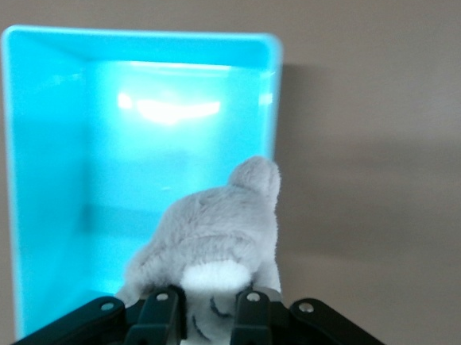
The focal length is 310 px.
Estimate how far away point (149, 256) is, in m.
0.14
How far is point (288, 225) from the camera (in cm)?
36.5
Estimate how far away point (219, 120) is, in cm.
35.5
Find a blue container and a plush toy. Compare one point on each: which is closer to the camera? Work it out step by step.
Blue container: at (129, 121), depth ≈ 36.7 cm
Plush toy: at (211, 248), depth ≈ 13.7 cm
Compare the depths: 13.7 < 36.7
Closer to the camera: plush toy
